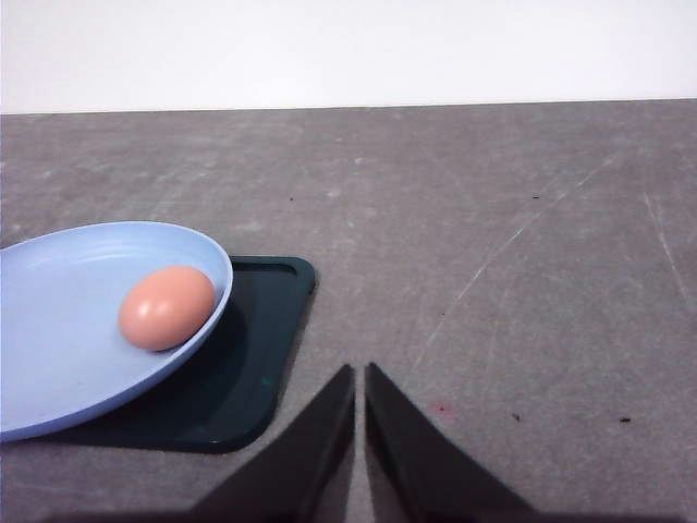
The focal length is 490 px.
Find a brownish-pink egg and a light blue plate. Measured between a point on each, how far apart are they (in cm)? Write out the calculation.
Brownish-pink egg: pixel (167, 306), depth ≈ 27.6 cm
Light blue plate: pixel (64, 327), depth ≈ 31.8 cm
Difference across the image ≈ 8.3 cm
Depth difference = 31.8 − 27.6 = 4.2 cm
Distance = √(difference across the image² + depth difference²) = √(8.3² + 4.2²) = 9.3 cm
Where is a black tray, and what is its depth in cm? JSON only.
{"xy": [255, 360], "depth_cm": 28.9}
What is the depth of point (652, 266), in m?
0.355
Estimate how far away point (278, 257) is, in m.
0.374
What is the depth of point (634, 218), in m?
0.411
